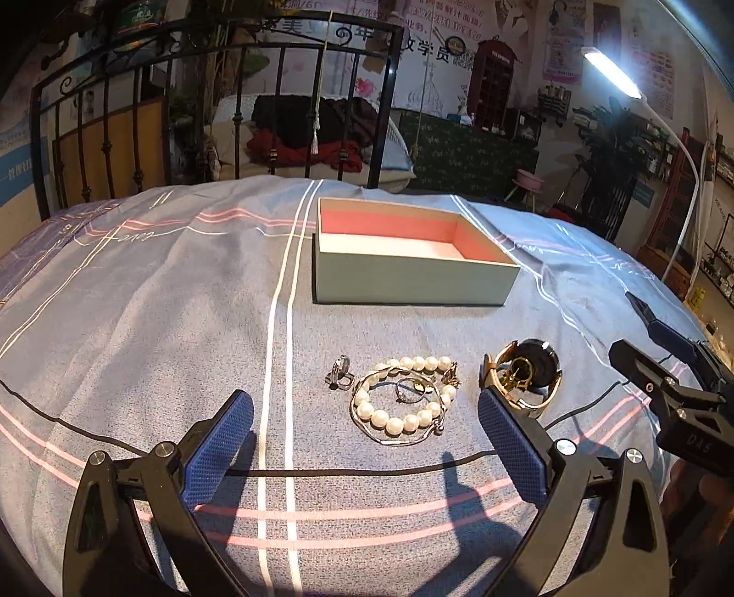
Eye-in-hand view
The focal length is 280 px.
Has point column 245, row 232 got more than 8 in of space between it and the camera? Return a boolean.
True
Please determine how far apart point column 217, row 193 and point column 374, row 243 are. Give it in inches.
11.9 in
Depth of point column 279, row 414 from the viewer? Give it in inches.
5.6 in
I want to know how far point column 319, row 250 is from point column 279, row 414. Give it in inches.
4.9 in
